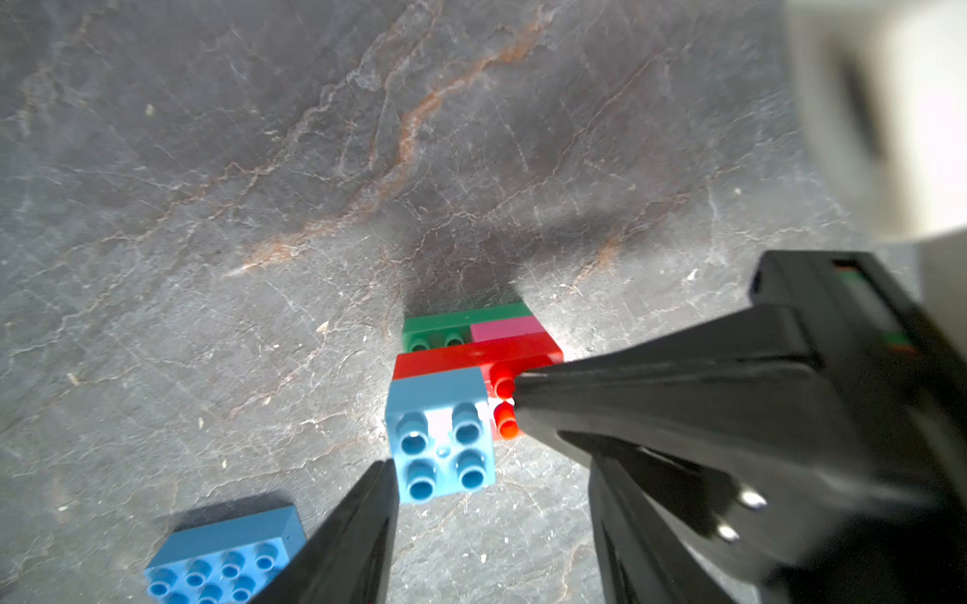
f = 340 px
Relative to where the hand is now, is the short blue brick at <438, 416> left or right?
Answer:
left
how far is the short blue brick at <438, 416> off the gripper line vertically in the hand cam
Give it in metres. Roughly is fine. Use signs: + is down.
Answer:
-0.01
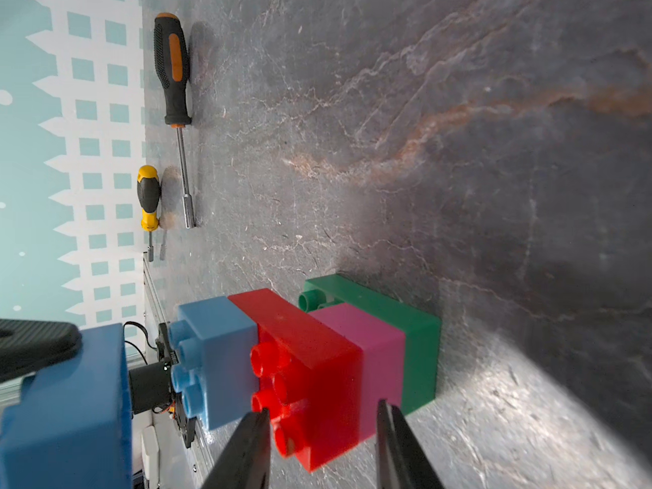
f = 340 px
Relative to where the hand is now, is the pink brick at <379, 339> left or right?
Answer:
right
